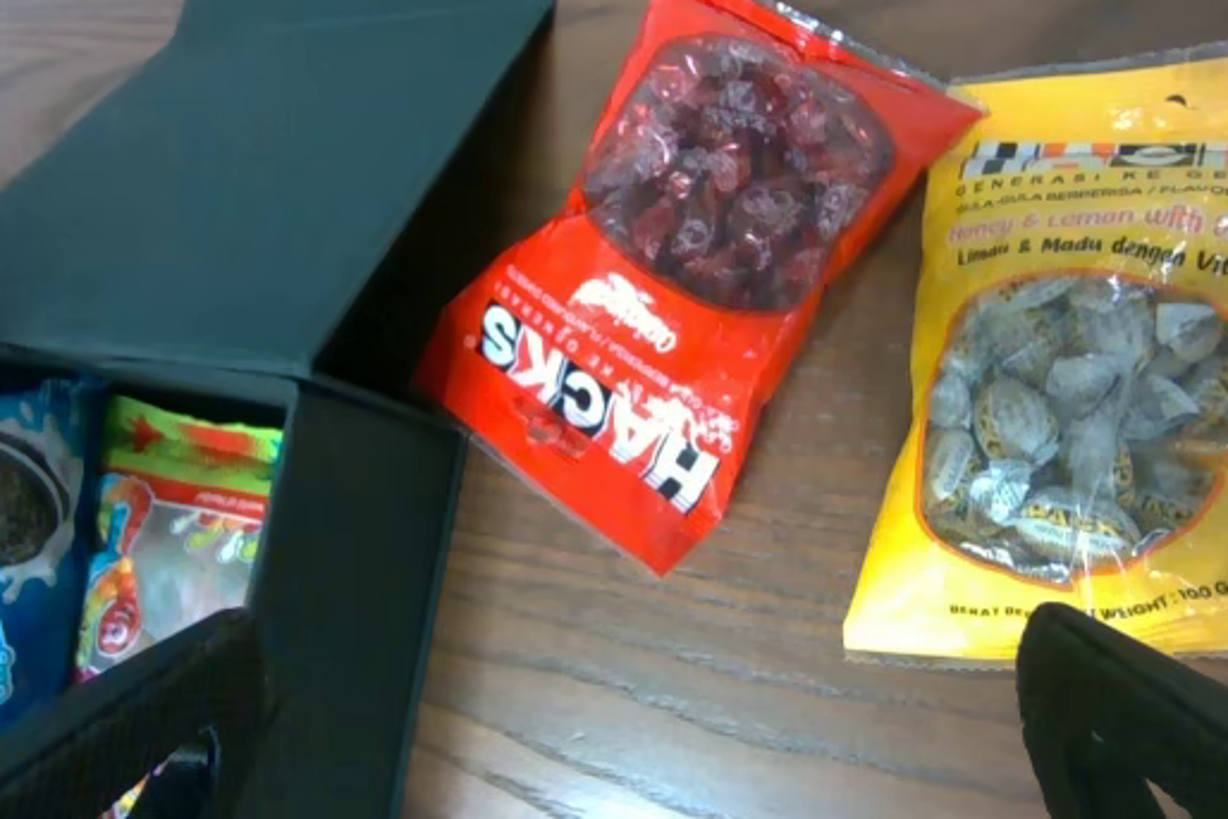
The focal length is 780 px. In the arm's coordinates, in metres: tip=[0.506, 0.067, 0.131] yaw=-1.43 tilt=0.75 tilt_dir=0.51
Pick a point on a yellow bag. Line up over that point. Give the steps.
Yellow bag: at (1167, 196)
Spot straight below the gripper: (788, 624)
Gap right in the image ≈ 0.100 m
Gap up in the image ≈ 0.102 m
Image right, in the arm's axes = (cos(yaw), sin(yaw)) = (cos(-1.43), sin(-1.43)) = (0.140, -0.990)
Image up, in the arm's axes = (-sin(yaw), cos(yaw)) = (0.990, 0.140)
Move = gap right * image right + gap up * image up = 0.100 * (0.140, -0.990) + 0.102 * (0.990, 0.140) = (0.115, -0.085) m
Target = tip + move = (0.506, 0.067) + (0.115, -0.085) = (0.621, -0.018) m
Distance to move = sqrt(0.115^2 + (-0.085)^2) = 0.143 m
Lined up before moving (within 0.02 m)? 0.143 >= 0.02, so no
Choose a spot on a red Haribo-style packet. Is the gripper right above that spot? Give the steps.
Red Haribo-style packet: at (615, 345)
Spot straight below the gripper: (788, 624)
Gap right in the image ≈ -0.042 m
Gap up in the image ≈ 0.078 m
Image right, in the arm's axes = (cos(yaw), sin(yaw)) = (cos(-1.43), sin(-1.43)) = (0.140, -0.990)
Image up, in the arm's axes = (-sin(yaw), cos(yaw)) = (0.990, 0.140)
Move = gap right * image right + gap up * image up = -0.042 * (0.140, -0.990) + 0.078 * (0.990, 0.140) = (0.071, 0.052) m
Target = tip + move = (0.506, 0.067) + (0.071, 0.052) = (0.577, 0.119) m
Distance to move = sqrt(0.071^2 + 0.052^2) = 0.088 m
Lined up (within 0.02 m)? 0.088 >= 0.02, so no
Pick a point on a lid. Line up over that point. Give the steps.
Lid: at (185, 242)
Spot straight below the gripper: (788, 624)
Gap right in the image ≈ -0.174 m
Gap up in the image ≈ 0.115 m
Image right, in the arm's axes = (cos(yaw), sin(yaw)) = (cos(-1.43), sin(-1.43)) = (0.140, -0.990)
Image up, in the arm's axes = (-sin(yaw), cos(yaw)) = (0.990, 0.140)
Move = gap right * image right + gap up * image up = -0.174 * (0.140, -0.990) + 0.115 * (0.990, 0.140) = (0.089, 0.188) m
Target = tip + move = (0.506, 0.067) + (0.089, 0.188) = (0.595, 0.255) m
Distance to move = sqrt(0.089^2 + 0.188^2) = 0.208 m
Lined up before moving (within 0.02 m)? 0.208 >= 0.02, so no
